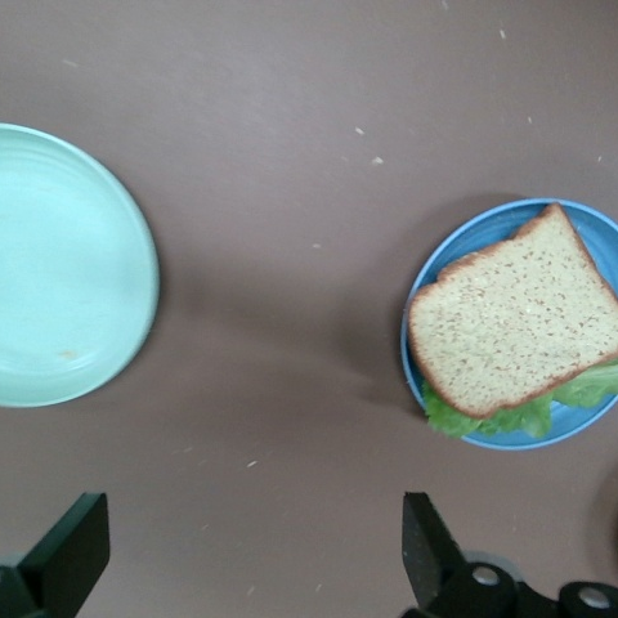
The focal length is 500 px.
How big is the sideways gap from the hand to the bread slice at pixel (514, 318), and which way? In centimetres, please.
Centering the tool tip on the bread slice at pixel (514, 318) calls for a sideways translation of 16.3 centimetres to the right.
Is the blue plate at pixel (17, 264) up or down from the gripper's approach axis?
In the gripper's frame, the vertical direction toward the blue plate at pixel (17, 264) is up.
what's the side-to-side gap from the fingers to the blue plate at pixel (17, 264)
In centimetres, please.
Taken left-right from the claw, the blue plate at pixel (17, 264) is located 18.7 centimetres to the left.
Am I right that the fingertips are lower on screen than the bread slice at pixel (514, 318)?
Yes.
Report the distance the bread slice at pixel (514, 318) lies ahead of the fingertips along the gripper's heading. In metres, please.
The forward distance from the fingertips along the approach axis to the bread slice at pixel (514, 318) is 0.178 metres.
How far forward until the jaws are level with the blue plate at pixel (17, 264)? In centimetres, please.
To be level with the blue plate at pixel (17, 264), the gripper must still advance 20.3 centimetres.
